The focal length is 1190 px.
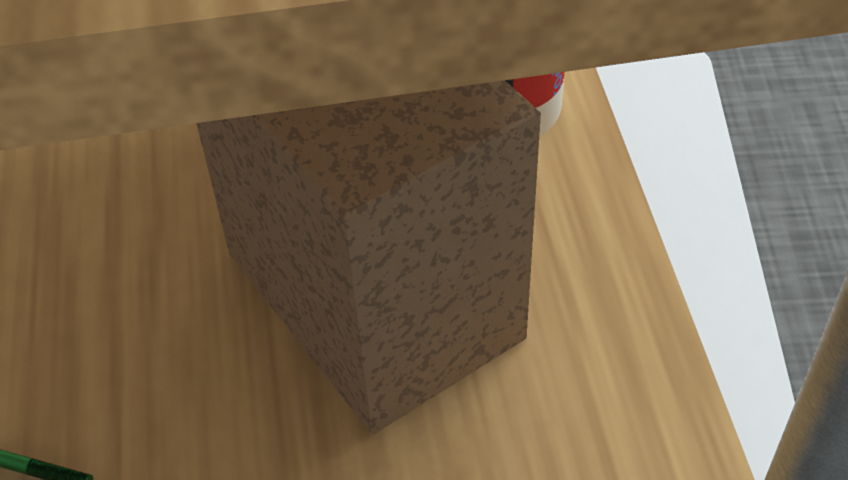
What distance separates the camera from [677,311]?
0.37 meters

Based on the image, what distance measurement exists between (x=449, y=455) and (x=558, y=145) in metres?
0.13

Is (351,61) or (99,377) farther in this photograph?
(99,377)

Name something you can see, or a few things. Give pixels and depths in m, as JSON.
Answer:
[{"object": "bolt", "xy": [39, 468], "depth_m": 0.333}]

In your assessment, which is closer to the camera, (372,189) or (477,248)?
(372,189)

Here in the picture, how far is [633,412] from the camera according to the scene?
0.35 metres

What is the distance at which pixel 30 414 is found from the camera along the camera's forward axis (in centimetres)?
35.2

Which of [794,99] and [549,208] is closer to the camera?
[549,208]

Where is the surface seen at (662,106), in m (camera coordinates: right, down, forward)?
(0.091, -0.051, 0.451)

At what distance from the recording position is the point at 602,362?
358mm

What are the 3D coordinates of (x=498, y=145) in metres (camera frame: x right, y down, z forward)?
(0.018, -0.023, 0.287)

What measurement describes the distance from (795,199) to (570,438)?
0.14 m

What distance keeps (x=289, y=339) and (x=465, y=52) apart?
21.5 centimetres

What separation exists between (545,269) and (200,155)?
0.425ft

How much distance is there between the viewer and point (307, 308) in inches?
13.23

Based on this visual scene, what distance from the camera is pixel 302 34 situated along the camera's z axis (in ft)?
0.52

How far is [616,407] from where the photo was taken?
34.7cm

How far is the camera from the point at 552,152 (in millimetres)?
413
